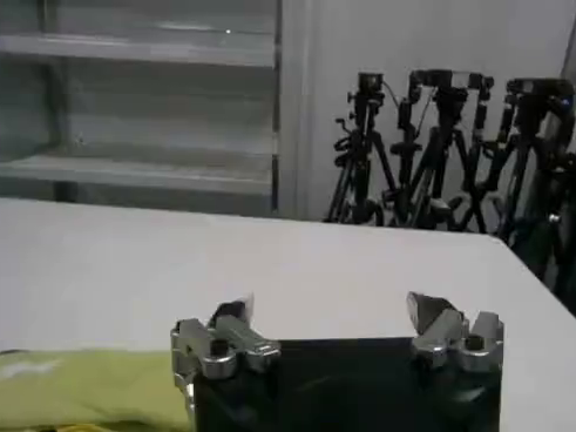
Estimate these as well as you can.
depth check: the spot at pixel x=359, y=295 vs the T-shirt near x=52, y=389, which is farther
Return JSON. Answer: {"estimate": "spot at pixel x=359, y=295"}
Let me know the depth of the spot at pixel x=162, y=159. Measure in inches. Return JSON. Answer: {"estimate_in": 55.6}
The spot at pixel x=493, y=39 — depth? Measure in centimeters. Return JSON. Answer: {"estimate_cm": 147.4}
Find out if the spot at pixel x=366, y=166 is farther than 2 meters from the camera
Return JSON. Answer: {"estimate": false}
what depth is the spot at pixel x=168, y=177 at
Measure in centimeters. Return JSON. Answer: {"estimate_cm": 119.4}
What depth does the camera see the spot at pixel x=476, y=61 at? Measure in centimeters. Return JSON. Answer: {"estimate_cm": 150.5}
